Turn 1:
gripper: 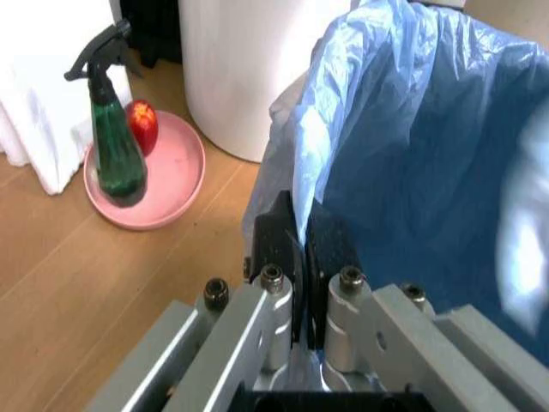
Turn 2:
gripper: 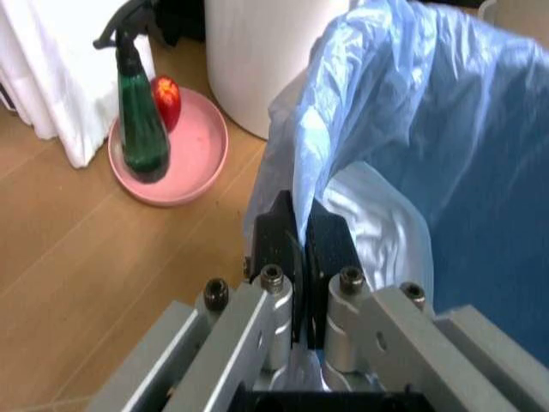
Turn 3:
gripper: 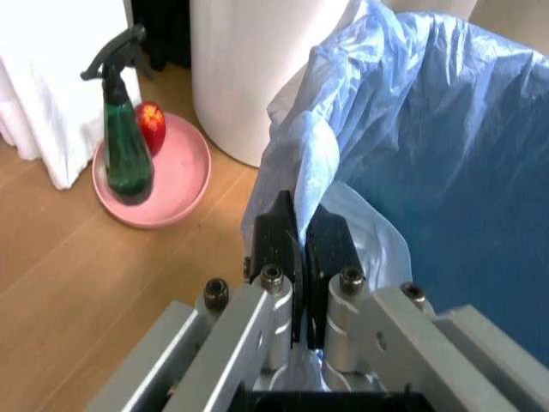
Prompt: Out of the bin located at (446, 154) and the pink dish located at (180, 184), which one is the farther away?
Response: the pink dish

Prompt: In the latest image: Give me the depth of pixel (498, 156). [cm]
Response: ~19.0 centimetres

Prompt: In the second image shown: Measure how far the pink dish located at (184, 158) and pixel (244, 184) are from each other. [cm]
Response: ~12.1 centimetres

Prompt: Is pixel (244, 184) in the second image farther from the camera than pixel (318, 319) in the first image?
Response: yes

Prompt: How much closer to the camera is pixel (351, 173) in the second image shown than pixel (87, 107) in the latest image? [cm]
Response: 23.3 centimetres

